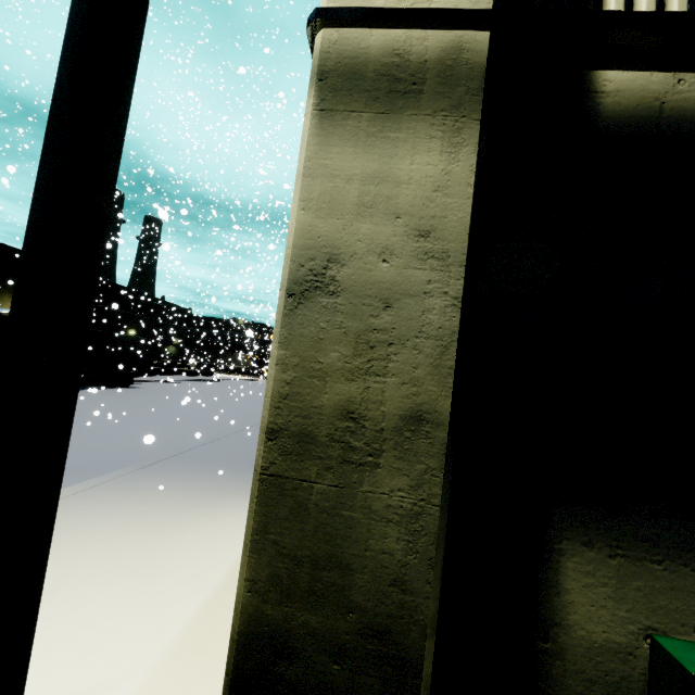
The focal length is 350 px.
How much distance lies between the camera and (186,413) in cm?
1875

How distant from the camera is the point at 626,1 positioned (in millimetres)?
1996

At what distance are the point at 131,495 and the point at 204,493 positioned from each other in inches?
53.5

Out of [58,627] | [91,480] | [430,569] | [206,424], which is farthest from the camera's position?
[206,424]

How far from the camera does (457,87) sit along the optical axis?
6.00ft

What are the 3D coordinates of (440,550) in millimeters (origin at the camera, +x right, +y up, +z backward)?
(446, -974, -1671)

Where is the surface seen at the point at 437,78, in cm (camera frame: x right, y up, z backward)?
(48, 143, -184)

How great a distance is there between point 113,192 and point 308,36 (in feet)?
4.83

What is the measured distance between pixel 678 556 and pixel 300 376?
2093 millimetres

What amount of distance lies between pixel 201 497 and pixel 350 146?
750cm

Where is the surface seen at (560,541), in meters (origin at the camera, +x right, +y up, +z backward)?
(1.10, -1.00, -1.79)

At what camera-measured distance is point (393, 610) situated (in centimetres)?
164

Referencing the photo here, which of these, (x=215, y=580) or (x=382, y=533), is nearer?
(x=382, y=533)

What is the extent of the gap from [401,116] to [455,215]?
62 cm

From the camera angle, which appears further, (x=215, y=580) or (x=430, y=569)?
(x=215, y=580)

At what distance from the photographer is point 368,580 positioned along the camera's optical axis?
1665mm

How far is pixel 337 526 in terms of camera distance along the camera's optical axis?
5.58 feet

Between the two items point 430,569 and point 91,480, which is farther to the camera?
point 91,480

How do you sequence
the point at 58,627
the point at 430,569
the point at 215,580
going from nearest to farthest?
the point at 430,569 → the point at 58,627 → the point at 215,580

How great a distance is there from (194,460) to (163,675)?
7.04 meters

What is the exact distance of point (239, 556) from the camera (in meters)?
5.27

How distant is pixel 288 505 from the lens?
173 cm

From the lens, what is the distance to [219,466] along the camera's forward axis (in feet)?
31.2
